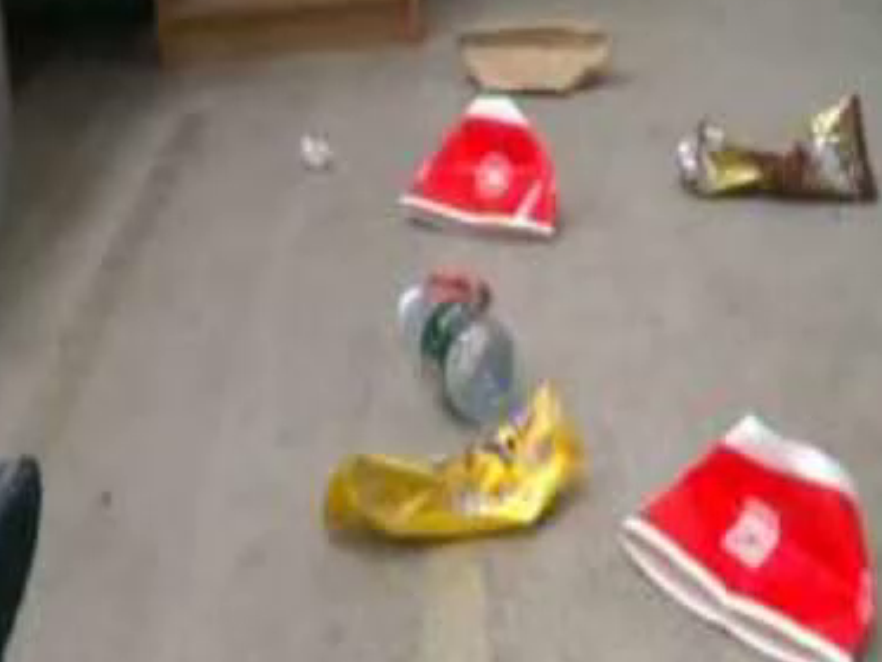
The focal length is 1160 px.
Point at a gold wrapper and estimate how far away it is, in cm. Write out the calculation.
Pixel: (500, 488)
Opposite edges: (344, 529), (580, 439)
Span in pixels = sqrt((580 - 344)^2 + (529 - 439)^2) = 253 px
Physical span ≈ 16.8 cm
Distance = focal length * physical span / span in pixels = 1160 * 16.8 / 253 = 77.0 cm
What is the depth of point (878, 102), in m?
1.365
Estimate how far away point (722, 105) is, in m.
1.394
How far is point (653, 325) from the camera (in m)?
0.986
